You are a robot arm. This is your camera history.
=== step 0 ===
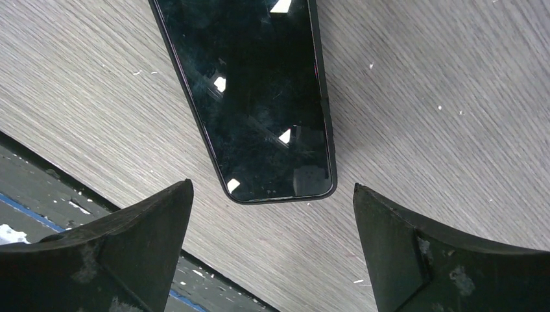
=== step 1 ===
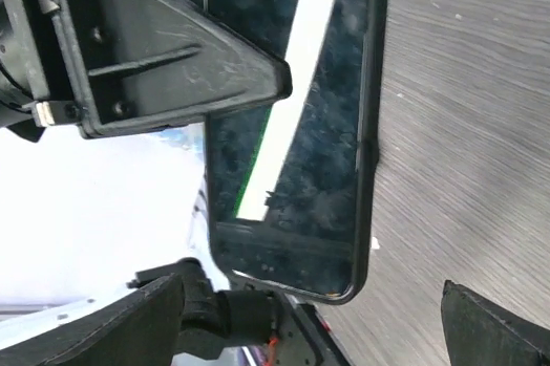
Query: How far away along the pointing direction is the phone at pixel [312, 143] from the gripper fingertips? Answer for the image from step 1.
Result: 54 mm along the approach axis.
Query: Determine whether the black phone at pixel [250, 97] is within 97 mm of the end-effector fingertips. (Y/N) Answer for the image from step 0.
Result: Y
